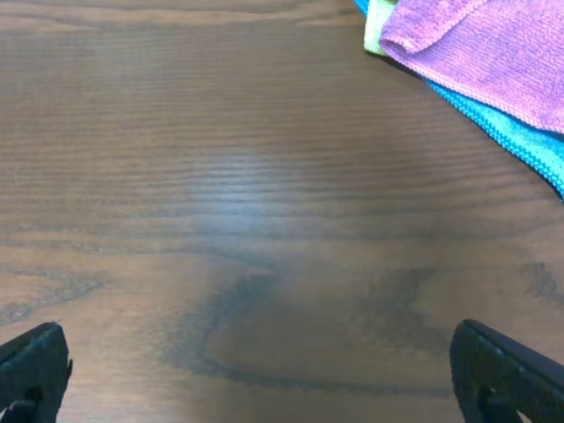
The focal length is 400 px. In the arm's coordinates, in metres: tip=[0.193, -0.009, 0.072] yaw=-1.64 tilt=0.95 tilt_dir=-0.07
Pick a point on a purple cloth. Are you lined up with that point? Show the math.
Purple cloth: at (527, 55)
Spot straight below the gripper: (252, 387)
Error right in the image ≈ 0.149 m
Error up in the image ≈ 0.163 m
Image right, in the arm's axes = (cos(yaw), sin(yaw)) = (cos(-1.64), sin(-1.64)) = (-0.069, -0.998)
Image up, in the arm's axes = (-sin(yaw), cos(yaw)) = (0.998, -0.069)
Move = error right × image right + error up × image up = 0.149 × (-0.069, -0.998) + 0.163 × (0.998, -0.069) = (0.152, -0.160) m
New position = tip + move = (0.193, -0.009) + (0.152, -0.160) = (0.345, -0.169) m
Distance to move = √(0.152² + (-0.160)²) = 0.221 m
Lined up (within 0.02 m)? 0.221 ≥ 0.02, so no
